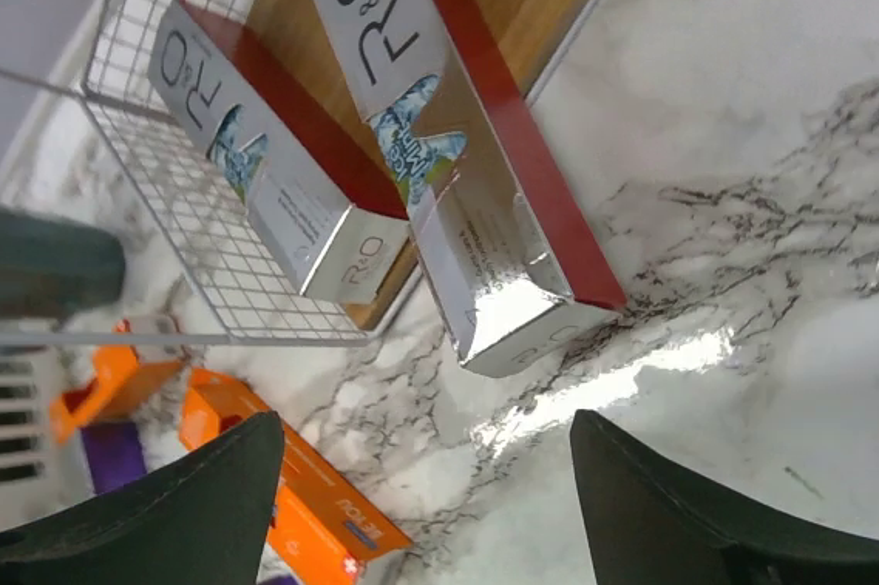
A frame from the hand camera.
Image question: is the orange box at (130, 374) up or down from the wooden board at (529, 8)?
Down.
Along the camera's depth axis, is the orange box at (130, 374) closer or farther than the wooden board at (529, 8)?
Farther.
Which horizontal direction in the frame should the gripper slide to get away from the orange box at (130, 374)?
Right.
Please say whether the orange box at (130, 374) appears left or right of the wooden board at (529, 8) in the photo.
Left.
